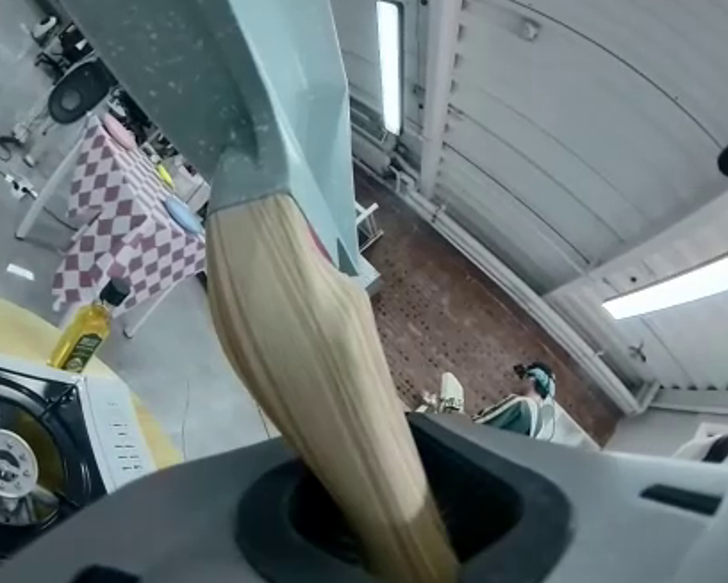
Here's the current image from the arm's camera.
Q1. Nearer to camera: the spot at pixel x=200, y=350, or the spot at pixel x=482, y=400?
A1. the spot at pixel x=200, y=350

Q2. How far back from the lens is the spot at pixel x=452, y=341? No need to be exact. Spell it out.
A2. two hundred sixty-eight centimetres

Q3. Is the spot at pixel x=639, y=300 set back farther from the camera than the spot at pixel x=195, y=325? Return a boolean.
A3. false

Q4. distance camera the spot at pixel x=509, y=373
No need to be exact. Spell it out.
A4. two hundred forty-eight centimetres

